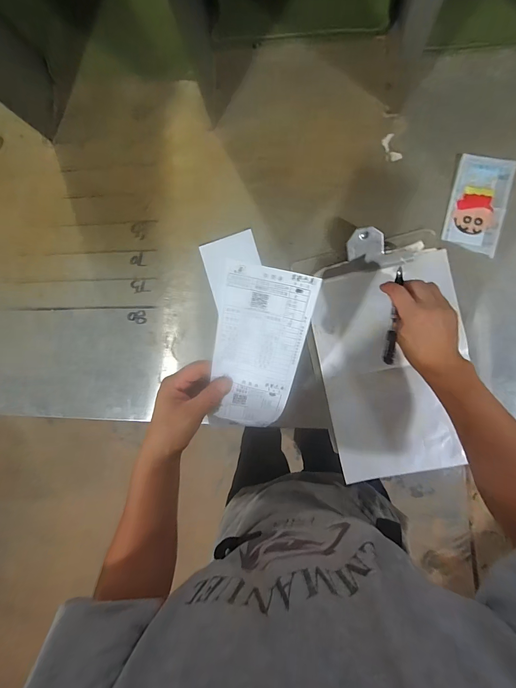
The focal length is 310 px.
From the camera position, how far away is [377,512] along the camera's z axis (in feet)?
1.730

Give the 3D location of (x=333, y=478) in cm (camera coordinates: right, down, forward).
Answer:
(14.5, 26.1, 59.9)

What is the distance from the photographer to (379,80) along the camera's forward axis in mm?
494

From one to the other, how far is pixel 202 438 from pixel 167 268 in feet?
3.176

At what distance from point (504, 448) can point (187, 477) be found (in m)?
1.190

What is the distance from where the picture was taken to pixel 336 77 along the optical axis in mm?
502

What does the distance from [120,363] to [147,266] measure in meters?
0.176

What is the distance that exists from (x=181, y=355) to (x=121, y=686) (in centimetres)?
38.7

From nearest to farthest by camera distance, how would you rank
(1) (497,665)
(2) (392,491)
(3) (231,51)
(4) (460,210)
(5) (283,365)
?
(1) (497,665) < (5) (283,365) < (4) (460,210) < (3) (231,51) < (2) (392,491)

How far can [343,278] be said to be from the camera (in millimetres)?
484

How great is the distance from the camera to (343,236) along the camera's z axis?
1.610 feet

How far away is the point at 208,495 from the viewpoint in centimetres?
128.3

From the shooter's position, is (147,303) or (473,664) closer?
(473,664)

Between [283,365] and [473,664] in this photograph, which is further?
[283,365]

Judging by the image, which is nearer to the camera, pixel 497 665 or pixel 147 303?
pixel 497 665

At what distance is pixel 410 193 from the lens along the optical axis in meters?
0.483

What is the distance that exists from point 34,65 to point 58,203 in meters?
0.219

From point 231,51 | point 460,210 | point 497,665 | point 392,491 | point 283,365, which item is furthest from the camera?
point 392,491

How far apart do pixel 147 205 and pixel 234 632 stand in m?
0.580

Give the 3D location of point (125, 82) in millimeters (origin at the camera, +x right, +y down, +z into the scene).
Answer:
(-233, -459, 545)

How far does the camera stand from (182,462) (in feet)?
4.286

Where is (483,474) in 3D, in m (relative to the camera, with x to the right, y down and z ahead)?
(0.258, 0.149, 0.354)

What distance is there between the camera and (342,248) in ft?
1.608
